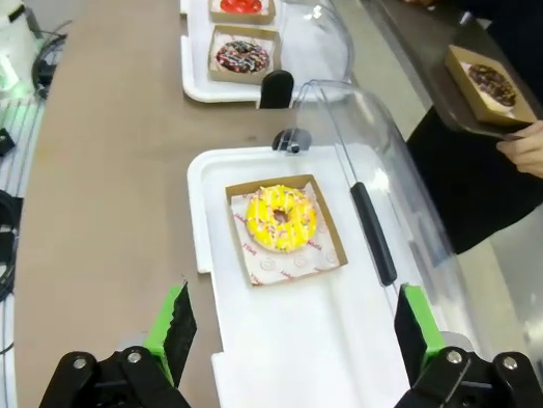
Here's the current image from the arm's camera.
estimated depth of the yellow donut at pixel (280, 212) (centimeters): 50.3
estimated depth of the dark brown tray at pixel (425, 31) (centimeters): 58.5
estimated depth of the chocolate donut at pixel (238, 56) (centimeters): 63.0
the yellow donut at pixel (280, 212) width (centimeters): 9.1
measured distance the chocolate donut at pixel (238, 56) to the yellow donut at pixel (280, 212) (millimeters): 303
